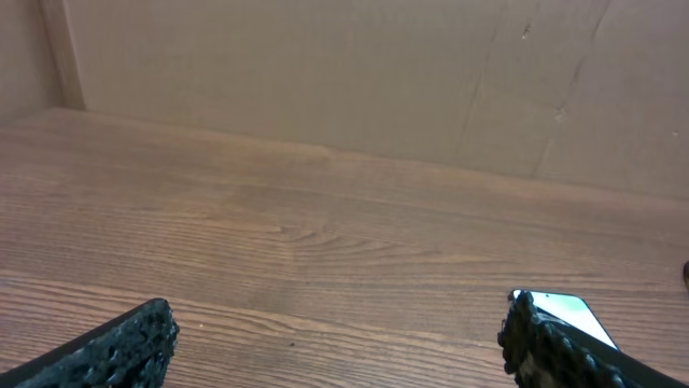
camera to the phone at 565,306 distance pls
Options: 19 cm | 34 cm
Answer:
34 cm
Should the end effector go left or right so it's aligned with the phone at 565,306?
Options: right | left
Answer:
right
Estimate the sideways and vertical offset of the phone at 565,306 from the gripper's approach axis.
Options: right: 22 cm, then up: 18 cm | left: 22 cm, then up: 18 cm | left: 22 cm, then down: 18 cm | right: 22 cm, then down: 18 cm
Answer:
right: 22 cm, then down: 18 cm
